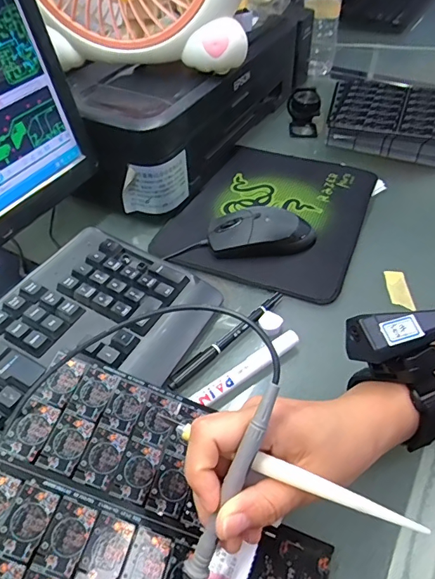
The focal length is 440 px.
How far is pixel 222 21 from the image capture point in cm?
45.3

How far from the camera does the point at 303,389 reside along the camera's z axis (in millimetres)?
366

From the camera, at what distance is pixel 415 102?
2.072ft

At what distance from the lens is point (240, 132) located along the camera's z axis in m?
0.649

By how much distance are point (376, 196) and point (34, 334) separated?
0.428 metres

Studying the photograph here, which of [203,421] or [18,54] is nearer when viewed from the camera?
[203,421]

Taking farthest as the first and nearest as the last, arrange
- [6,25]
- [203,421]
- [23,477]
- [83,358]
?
[6,25]
[83,358]
[23,477]
[203,421]

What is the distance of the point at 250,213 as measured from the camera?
0.464 meters

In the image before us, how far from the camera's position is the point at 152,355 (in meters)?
0.367

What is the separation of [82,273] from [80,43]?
0.854ft

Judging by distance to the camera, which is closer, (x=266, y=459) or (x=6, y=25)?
(x=266, y=459)

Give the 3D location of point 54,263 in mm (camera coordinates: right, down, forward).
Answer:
(-157, -25, 423)

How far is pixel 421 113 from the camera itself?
0.607 m

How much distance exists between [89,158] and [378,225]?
327mm

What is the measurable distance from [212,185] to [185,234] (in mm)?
109

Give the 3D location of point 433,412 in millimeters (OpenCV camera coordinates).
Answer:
(140, 80, 286)

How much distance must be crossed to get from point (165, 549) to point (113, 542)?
0.031m

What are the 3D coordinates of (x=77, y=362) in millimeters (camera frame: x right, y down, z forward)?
(-101, 53, 318)

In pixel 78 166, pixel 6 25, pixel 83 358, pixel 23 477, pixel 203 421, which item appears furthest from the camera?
pixel 78 166

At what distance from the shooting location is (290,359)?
382 mm

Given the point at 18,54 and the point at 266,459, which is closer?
the point at 266,459

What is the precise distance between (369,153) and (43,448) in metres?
0.559

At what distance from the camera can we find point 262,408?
23.5 cm
